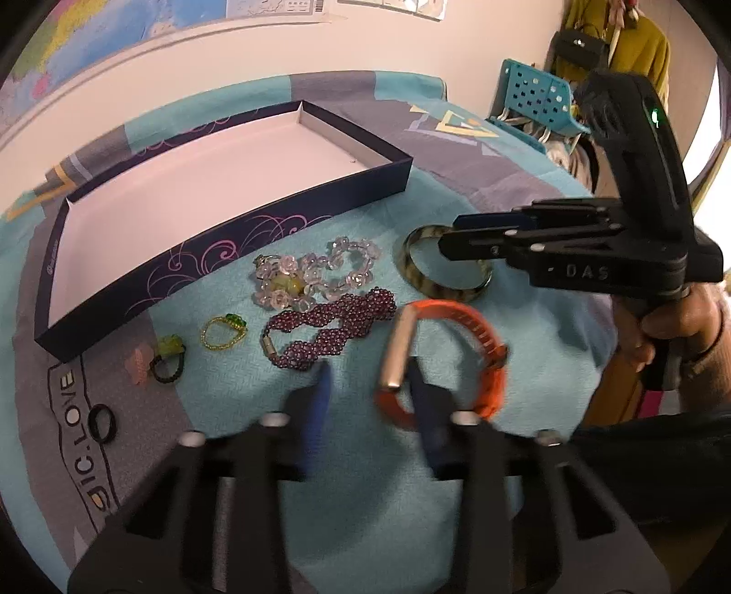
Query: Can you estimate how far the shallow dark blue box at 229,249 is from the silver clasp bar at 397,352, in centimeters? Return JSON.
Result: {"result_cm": 11.2}
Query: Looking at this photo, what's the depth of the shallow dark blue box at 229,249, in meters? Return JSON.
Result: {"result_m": 0.149}
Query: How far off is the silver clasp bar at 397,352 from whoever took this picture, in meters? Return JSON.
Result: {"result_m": 0.115}
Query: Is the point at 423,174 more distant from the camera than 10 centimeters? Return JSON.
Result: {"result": true}
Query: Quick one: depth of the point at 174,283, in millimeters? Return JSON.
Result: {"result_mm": 136}
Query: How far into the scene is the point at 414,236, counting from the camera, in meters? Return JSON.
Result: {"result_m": 0.186}
